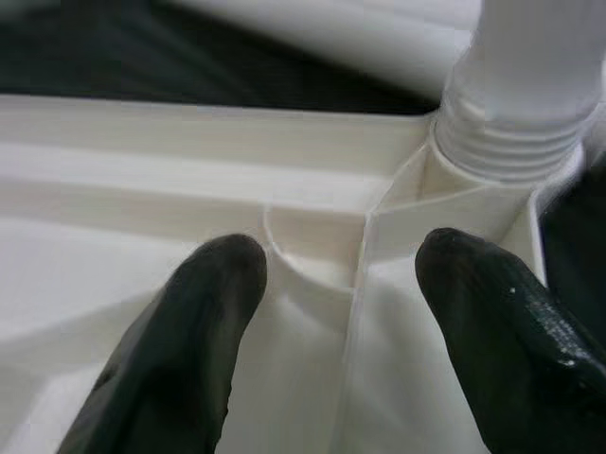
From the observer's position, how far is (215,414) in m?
0.07

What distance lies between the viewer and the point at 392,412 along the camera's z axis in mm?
96

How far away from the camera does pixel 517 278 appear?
0.219 ft

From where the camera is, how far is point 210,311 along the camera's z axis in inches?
2.62

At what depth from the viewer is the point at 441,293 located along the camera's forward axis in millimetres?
84

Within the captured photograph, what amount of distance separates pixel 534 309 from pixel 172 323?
2.27 inches

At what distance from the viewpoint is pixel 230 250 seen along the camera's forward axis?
0.280 feet

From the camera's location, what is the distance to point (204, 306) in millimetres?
66

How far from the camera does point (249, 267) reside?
0.293 feet

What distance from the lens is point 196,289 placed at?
0.225 feet

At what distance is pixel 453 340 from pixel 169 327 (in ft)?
0.18

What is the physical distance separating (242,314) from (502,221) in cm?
10.7

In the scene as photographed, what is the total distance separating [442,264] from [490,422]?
31 millimetres

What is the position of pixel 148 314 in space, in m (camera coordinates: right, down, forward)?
(-0.027, 0.015, 0.063)

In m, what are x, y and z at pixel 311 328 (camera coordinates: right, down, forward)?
(0.000, 0.035, 0.129)

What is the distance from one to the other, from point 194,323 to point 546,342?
0.05 meters

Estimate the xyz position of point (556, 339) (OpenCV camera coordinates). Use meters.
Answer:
(0.037, 0.017, 0.057)

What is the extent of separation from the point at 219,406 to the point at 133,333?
20 millimetres
